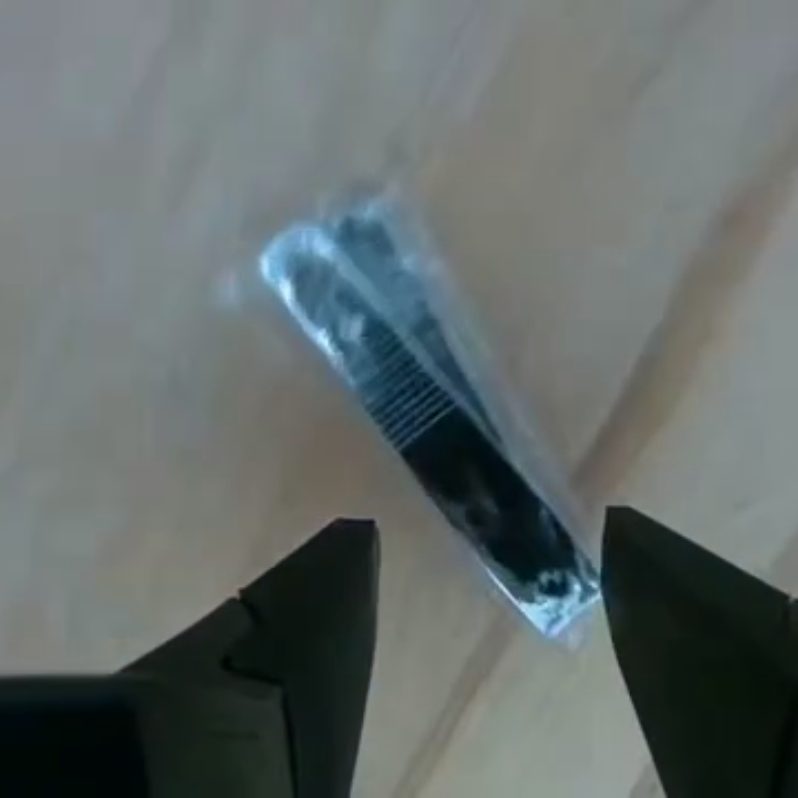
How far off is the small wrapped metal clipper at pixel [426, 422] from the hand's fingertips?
Roughly 1.9 cm.
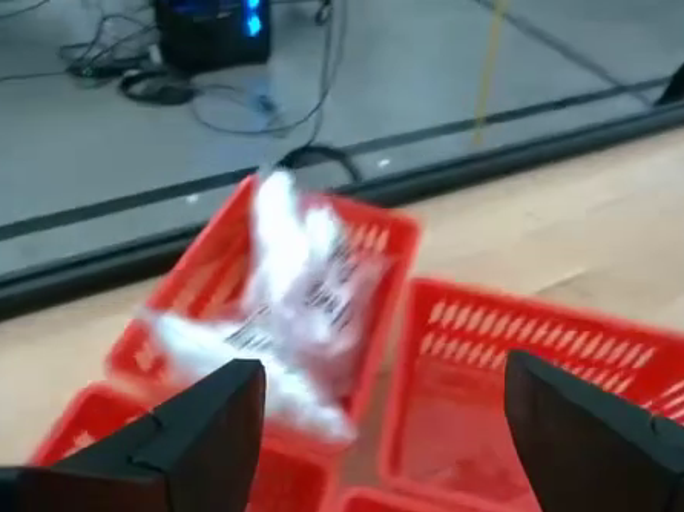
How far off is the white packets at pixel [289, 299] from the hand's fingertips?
Roughly 11.5 cm.
